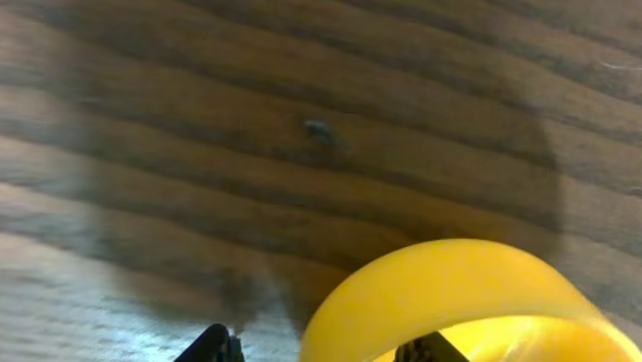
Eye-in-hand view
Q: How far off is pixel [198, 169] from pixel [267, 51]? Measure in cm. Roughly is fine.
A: 3
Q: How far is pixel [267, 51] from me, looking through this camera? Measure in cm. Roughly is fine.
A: 9
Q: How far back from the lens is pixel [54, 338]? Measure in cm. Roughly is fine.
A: 10
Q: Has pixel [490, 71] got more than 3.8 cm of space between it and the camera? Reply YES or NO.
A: YES
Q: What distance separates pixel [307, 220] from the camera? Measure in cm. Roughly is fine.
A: 10
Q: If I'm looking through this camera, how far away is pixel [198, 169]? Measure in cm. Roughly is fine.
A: 9
